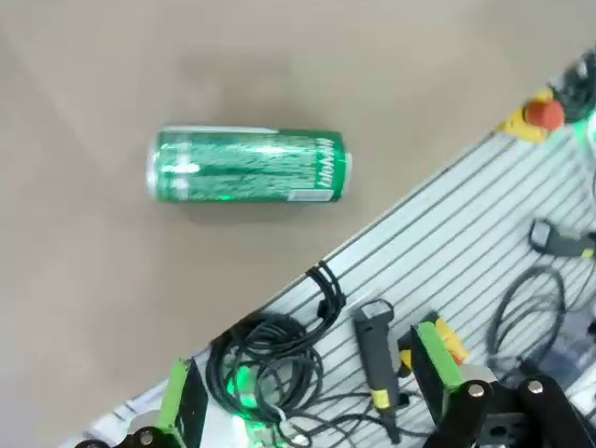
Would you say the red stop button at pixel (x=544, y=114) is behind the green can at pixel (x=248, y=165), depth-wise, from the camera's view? Yes
